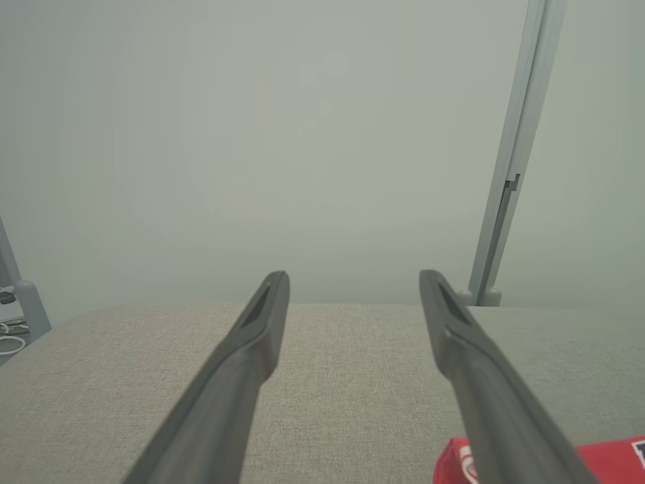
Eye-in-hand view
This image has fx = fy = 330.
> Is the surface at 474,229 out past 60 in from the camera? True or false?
False.
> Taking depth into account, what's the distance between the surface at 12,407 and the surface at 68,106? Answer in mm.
About 533 mm apart.
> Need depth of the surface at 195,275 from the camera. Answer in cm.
The depth is 71.9 cm.
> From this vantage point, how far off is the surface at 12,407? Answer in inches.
Looks like 10.9 in.
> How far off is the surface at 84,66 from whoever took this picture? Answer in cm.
About 59.0 cm.
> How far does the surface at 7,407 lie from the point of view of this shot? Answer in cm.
27.6 cm from the camera.
